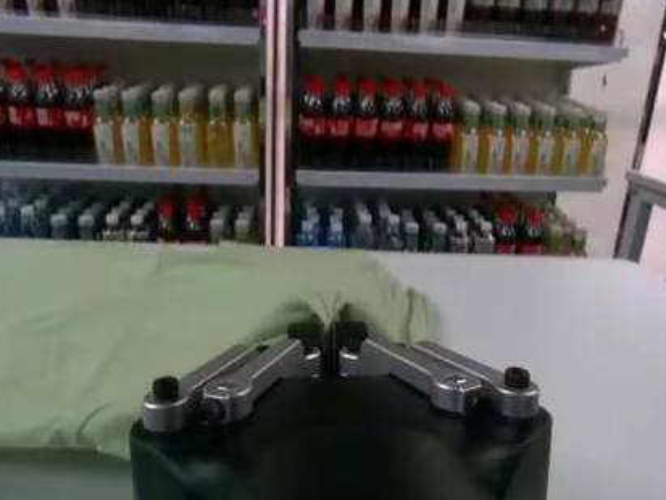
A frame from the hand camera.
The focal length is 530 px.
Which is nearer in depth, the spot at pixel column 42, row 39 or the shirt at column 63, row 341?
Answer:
shirt at column 63, row 341
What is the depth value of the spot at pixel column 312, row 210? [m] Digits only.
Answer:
1.64
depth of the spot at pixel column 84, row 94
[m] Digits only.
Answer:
1.39
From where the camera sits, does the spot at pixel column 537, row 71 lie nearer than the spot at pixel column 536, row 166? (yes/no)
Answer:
No
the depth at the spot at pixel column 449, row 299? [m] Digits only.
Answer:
0.56
